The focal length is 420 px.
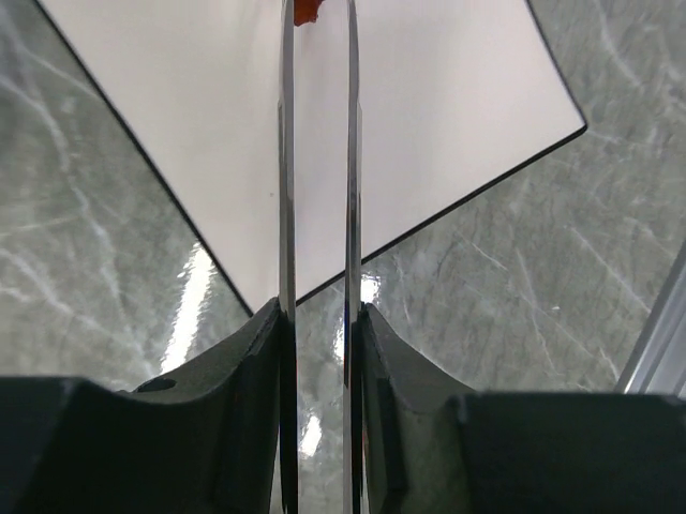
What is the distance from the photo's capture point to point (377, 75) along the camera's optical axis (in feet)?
0.723

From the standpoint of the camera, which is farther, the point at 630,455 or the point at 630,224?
the point at 630,224

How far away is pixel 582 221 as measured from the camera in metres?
0.272

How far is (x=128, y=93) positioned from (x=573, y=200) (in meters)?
0.265

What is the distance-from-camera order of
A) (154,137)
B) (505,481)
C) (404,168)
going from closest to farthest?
(505,481)
(154,137)
(404,168)

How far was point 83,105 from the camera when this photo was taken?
0.215m

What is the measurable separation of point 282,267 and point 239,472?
0.152 m

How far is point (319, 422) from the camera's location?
27.3cm

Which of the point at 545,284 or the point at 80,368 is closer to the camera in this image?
the point at 80,368

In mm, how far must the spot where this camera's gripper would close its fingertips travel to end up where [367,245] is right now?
92

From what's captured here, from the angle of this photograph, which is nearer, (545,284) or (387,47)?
(387,47)

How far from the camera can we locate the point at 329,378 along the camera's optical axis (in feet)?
0.879

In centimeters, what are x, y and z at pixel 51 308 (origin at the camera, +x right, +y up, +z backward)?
(-16.3, -2.8, -23.4)

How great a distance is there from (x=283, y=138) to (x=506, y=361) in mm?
206

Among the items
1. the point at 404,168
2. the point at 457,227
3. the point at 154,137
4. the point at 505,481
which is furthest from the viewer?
the point at 457,227

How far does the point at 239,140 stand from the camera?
0.217 meters

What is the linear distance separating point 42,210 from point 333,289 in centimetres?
16.5

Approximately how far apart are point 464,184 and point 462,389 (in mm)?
178

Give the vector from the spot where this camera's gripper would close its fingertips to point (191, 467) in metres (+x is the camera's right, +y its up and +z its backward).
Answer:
(-0.015, -0.012, 0.091)

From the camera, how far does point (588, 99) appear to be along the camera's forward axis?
0.838 feet

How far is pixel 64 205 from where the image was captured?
8.80 inches

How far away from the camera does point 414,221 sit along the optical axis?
0.237 m

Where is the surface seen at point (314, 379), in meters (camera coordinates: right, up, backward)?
(-0.017, -0.076, -0.266)

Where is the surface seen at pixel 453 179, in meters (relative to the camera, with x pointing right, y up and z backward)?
(0.063, 0.045, -0.234)

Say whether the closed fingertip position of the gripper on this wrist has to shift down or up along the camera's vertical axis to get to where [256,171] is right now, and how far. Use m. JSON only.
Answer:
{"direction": "up", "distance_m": 0.064}

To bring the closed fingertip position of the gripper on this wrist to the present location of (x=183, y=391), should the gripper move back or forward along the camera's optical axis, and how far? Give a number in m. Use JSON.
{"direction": "back", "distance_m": 0.079}
